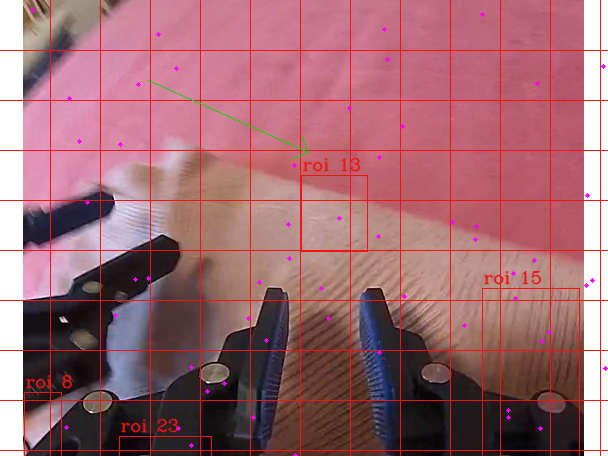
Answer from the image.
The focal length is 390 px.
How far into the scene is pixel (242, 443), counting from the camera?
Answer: Looking through the camera, pixel (242, 443) is about 7.0 cm away.
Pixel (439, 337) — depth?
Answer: The picture puts pixel (439, 337) at a depth of 12.6 cm.
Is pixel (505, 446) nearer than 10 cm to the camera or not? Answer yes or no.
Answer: yes
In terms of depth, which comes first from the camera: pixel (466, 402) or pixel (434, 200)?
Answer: Between pixel (466, 402) and pixel (434, 200), the one more in the foreground is pixel (466, 402).
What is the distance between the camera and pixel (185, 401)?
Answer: Pixel (185, 401) sits 7.3 cm from the camera.
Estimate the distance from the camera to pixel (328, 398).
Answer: Pixel (328, 398) is at a depth of 13.1 cm.
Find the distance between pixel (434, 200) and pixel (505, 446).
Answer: Taking depth into account, pixel (434, 200) and pixel (505, 446) are 12.6 cm apart.
